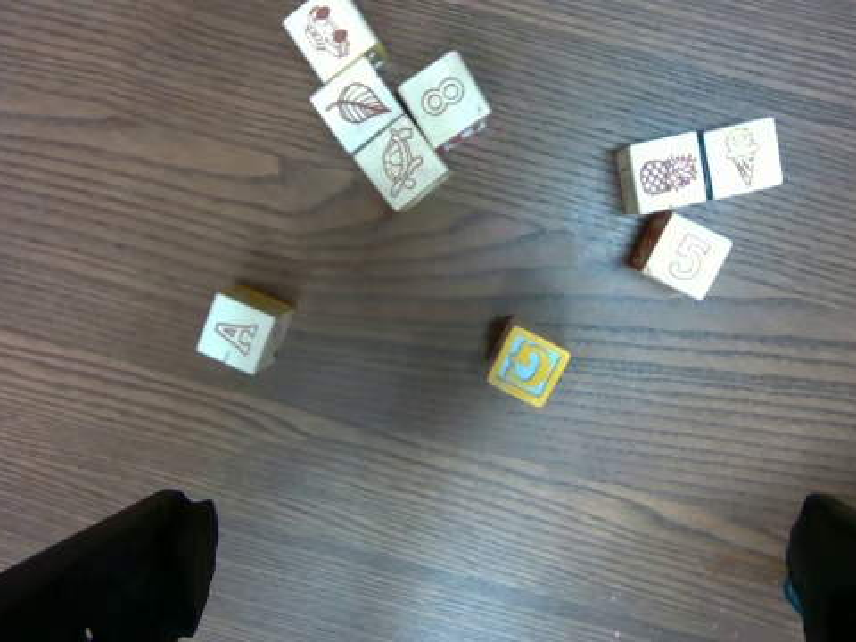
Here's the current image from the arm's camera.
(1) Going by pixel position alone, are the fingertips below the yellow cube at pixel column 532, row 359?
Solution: Yes.
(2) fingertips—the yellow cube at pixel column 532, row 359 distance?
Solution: 7 in.
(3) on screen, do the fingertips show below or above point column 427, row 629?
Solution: Above.
